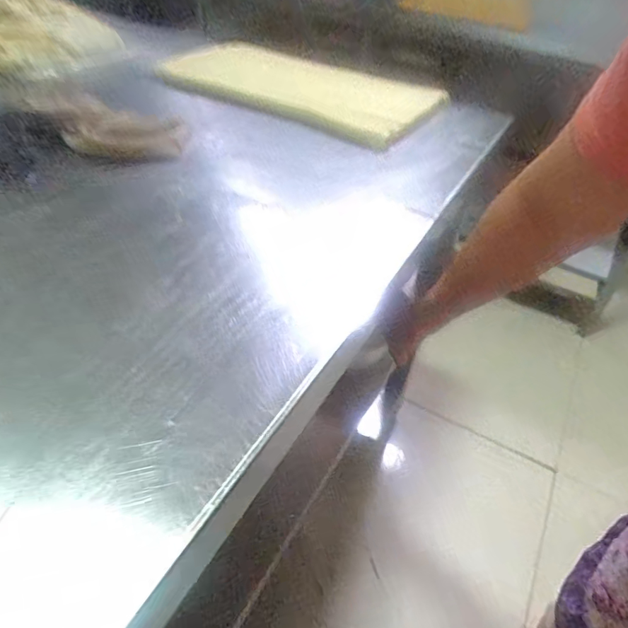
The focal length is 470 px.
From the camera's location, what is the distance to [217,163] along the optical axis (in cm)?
56.8

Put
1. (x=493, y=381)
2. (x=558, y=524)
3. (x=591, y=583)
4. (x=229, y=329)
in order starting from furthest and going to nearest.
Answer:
(x=493, y=381)
(x=558, y=524)
(x=591, y=583)
(x=229, y=329)

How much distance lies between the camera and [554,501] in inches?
47.34

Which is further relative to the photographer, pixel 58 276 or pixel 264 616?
pixel 264 616

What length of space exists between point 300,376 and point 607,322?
161.8 centimetres

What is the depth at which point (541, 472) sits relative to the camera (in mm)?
1237

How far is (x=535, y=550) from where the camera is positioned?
1.16 metres

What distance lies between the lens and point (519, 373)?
1.55 m

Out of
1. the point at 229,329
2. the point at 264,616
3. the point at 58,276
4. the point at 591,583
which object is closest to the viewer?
the point at 229,329

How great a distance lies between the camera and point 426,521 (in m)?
1.26

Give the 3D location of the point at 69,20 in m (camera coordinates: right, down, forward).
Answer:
(-0.430, -0.517, 0.830)

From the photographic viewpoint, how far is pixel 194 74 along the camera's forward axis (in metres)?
0.97

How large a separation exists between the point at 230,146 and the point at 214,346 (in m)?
0.37

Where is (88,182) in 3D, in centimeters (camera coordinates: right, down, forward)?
(-24.2, -14.1, 50.5)

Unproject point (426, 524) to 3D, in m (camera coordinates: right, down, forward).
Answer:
(0.301, 0.561, 1.258)

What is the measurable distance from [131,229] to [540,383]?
4.743 feet

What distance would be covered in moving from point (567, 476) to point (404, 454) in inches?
16.90

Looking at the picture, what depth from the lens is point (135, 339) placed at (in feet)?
1.09

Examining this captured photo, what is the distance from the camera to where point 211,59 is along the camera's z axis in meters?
0.91

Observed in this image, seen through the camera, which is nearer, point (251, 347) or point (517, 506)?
point (251, 347)

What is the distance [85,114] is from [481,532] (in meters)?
1.26

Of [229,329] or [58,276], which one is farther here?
[58,276]

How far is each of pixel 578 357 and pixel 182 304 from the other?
1506 mm
